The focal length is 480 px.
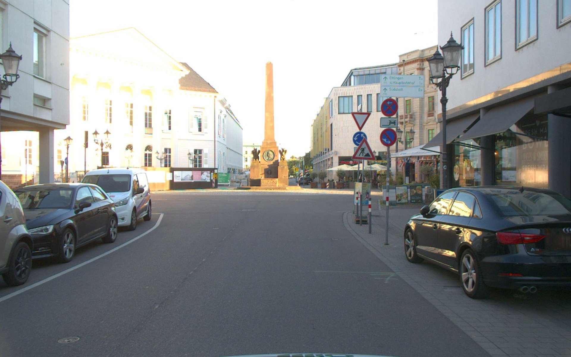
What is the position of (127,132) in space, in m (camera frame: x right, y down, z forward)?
(-20.94, -5.31, 61.94)

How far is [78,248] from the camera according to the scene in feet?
31.4

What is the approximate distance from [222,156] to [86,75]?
93.0 ft

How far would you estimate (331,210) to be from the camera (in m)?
21.4

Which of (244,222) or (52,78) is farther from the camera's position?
(52,78)

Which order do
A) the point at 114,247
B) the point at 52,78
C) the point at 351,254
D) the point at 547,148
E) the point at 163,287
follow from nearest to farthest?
the point at 163,287 < the point at 351,254 < the point at 114,247 < the point at 547,148 < the point at 52,78

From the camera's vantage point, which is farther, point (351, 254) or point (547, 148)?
point (547, 148)

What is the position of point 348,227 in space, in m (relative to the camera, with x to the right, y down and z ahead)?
(1.77, 1.52, 14.69)

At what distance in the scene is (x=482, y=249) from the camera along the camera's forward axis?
19.7 feet

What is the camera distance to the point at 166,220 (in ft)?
56.7

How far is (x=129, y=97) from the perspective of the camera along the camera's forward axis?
61.9m

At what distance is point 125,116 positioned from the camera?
61380 mm

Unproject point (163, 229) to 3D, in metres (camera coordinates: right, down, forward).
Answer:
(-3.75, 1.52, 14.21)

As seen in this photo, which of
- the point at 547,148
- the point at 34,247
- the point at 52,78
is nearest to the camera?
the point at 34,247

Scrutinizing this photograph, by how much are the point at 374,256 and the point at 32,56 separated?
1758cm

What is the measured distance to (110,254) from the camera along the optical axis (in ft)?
32.1

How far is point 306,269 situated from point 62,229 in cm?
446

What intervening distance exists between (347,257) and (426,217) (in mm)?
1895

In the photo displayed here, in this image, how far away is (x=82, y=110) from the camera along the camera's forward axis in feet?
185

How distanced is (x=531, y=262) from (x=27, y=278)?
6.82 meters

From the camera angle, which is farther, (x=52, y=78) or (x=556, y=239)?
(x=52, y=78)

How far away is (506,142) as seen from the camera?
63.9 ft

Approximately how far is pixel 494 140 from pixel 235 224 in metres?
9.89
